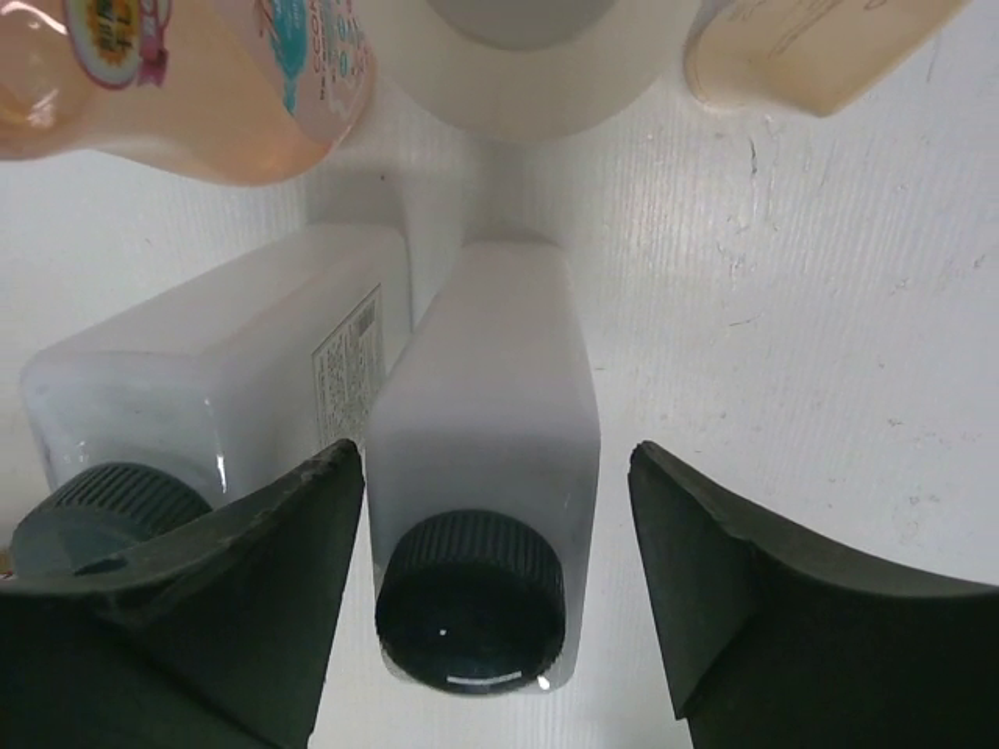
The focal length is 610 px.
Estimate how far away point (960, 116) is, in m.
0.227
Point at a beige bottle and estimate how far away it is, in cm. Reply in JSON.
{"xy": [234, 92], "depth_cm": 13.4}
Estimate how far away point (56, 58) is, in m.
0.087
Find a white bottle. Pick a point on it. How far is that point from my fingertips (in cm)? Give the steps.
Where the fingertips would meet: pixel (495, 451), depth ≈ 14.9 cm
White bottle: pixel (484, 428), depth ≈ 11.4 cm
Forward = object depth - fingertip depth = 11.4 - 14.9 = -3.5 cm
Right of the fingertips ≈ -0.2 cm
Down from the fingertips ≈ -0.8 cm
Total distance = √(forward² + right² + down²) = √((-3.5)² + (-0.2)² + (-0.8)²) = 3.6 cm
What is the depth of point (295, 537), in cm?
10.1
